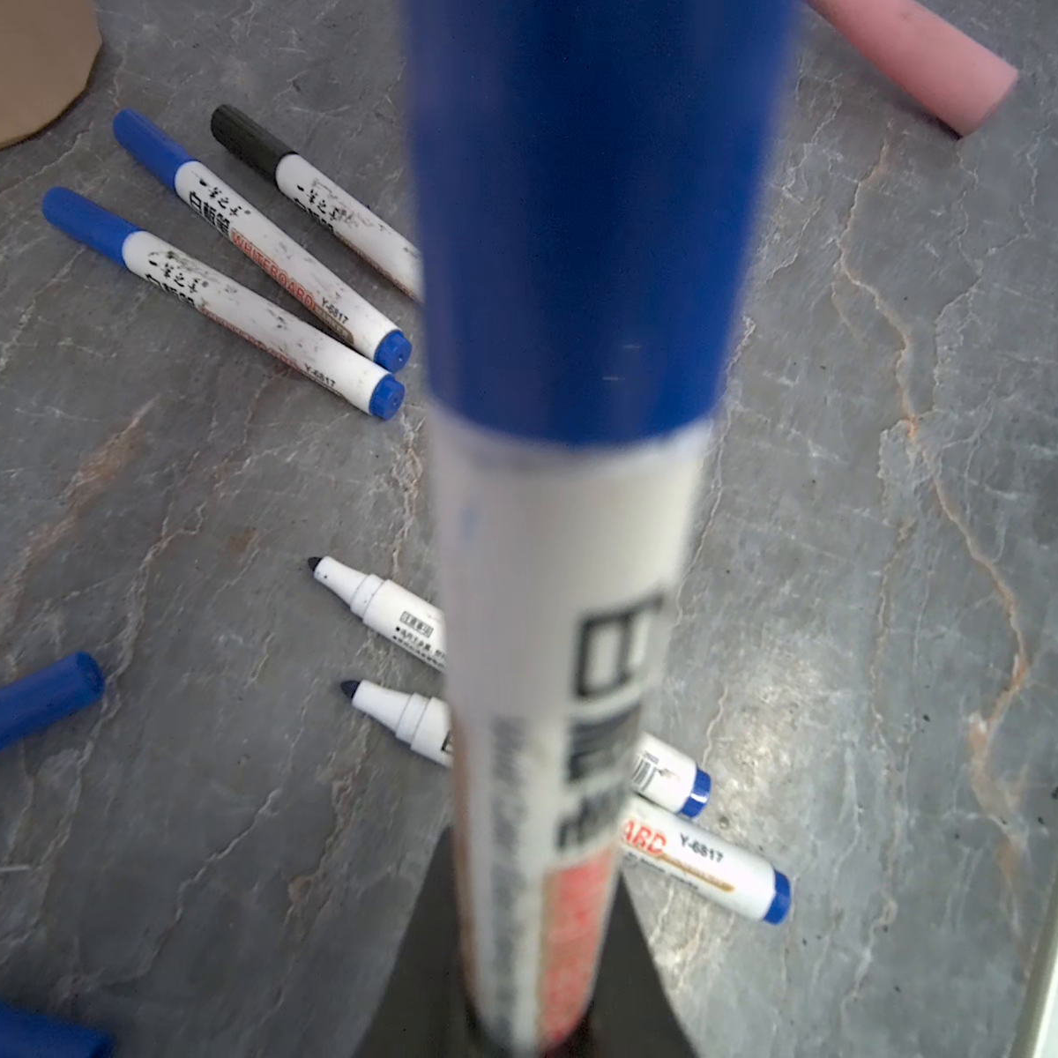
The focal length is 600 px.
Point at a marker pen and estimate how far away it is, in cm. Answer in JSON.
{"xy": [283, 336], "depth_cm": 18.9}
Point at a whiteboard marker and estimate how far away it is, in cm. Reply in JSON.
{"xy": [348, 218], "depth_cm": 20.7}
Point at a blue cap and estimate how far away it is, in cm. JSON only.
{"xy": [25, 707], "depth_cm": 14.9}
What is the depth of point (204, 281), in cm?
19.2
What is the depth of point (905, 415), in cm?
21.6
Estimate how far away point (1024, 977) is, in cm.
16.0
